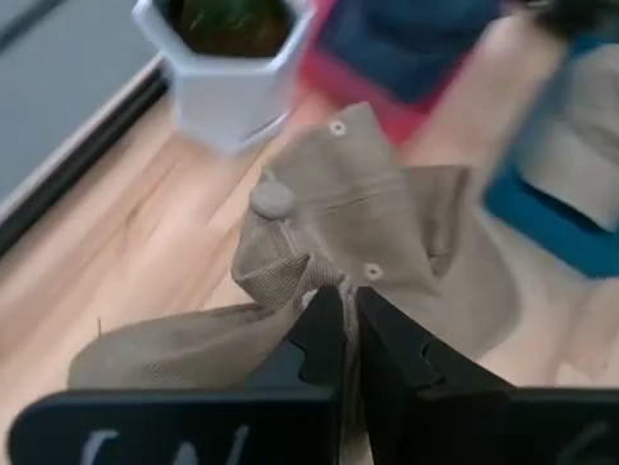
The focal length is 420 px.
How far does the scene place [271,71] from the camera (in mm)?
341

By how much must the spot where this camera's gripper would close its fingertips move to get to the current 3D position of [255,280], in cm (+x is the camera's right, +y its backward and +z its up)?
(-2.6, -1.3, 0.6)

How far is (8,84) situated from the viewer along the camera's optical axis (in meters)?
1.41

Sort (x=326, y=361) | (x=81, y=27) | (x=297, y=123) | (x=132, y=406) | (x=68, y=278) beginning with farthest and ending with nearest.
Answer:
(x=81, y=27)
(x=297, y=123)
(x=68, y=278)
(x=326, y=361)
(x=132, y=406)

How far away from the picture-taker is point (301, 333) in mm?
77

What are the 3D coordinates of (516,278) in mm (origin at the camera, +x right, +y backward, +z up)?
(232, -466, -52)

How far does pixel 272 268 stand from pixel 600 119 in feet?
1.50

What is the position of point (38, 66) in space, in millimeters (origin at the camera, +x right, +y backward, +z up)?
(-945, -1445, 577)

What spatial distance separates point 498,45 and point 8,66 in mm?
1587

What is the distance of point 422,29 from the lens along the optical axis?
0.44 m

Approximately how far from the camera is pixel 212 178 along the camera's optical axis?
17.94 inches

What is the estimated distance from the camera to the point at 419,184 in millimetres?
462

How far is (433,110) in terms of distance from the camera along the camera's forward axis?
0.52m

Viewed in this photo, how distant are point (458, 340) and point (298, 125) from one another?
0.961 ft

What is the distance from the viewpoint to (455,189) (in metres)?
0.46

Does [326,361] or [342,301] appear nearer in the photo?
[326,361]

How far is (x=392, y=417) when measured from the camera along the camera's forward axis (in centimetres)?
6.9

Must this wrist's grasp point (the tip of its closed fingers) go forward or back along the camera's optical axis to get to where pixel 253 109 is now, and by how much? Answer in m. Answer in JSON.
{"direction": "forward", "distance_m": 0.278}

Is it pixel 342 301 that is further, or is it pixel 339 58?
pixel 339 58

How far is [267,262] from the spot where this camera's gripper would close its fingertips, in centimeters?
2.9

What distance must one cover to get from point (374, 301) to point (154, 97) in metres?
0.45

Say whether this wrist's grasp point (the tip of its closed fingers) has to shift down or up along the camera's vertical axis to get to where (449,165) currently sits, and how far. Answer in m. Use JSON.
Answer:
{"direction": "up", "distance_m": 0.095}

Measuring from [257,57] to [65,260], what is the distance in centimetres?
26.9

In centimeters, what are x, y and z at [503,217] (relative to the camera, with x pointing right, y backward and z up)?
(22.2, -47.7, 1.7)

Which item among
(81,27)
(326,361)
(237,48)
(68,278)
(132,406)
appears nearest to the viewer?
(132,406)

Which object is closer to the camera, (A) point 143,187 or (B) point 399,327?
(B) point 399,327

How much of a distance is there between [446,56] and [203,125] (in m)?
0.28
